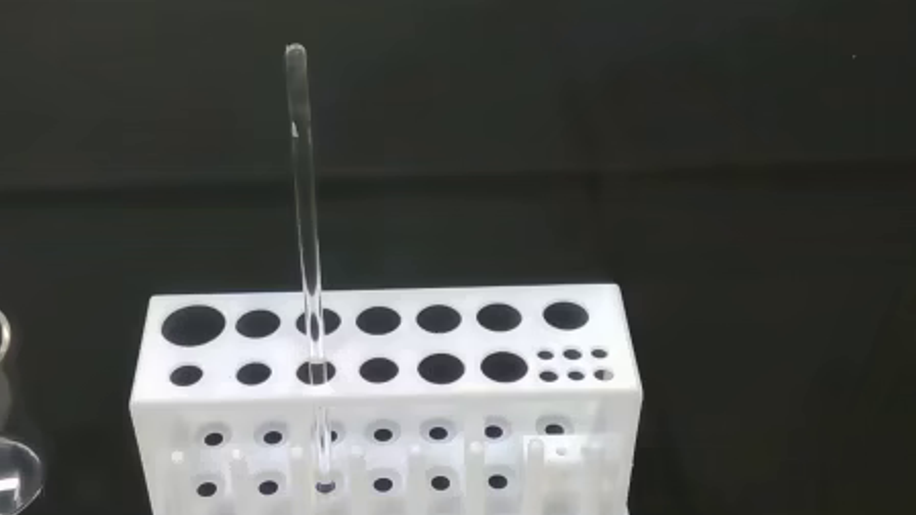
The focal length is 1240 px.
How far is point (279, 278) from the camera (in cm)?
74.0
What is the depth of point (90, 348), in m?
0.70
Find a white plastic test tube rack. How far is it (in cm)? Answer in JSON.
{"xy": [481, 403], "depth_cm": 55.5}
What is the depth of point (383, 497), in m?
0.58
